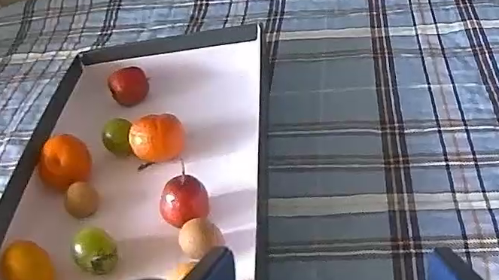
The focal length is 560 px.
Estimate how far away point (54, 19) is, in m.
0.61
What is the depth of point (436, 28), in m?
0.51
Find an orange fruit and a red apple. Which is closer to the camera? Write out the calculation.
Orange fruit: at (65, 165), depth ≈ 36.1 cm
Red apple: at (186, 199), depth ≈ 32.5 cm
Depths: 32.5 < 36.1
Answer: red apple
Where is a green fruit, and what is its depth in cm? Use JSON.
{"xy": [94, 250], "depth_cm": 30.0}
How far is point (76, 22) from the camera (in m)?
0.59
